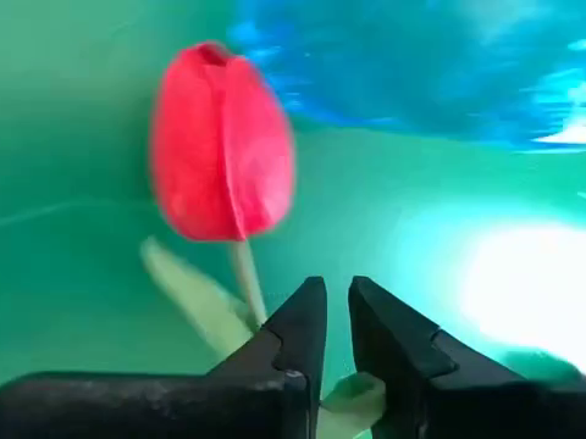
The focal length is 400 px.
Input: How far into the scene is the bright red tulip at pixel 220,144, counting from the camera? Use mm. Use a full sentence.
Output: Along the camera's viewing axis, the bright red tulip at pixel 220,144 is 91 mm out.
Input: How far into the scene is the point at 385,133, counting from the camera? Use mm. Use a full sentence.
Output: Along the camera's viewing axis, the point at 385,133 is 150 mm out.
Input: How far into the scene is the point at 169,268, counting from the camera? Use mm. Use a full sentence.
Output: Along the camera's viewing axis, the point at 169,268 is 121 mm out.
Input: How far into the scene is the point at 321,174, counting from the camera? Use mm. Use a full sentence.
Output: Along the camera's viewing axis, the point at 321,174 is 141 mm out.
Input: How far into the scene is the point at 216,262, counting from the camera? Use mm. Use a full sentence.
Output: Along the camera's viewing axis, the point at 216,262 is 129 mm out.
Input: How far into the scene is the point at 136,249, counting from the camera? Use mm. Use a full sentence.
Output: Along the camera's viewing axis, the point at 136,249 is 117 mm out.
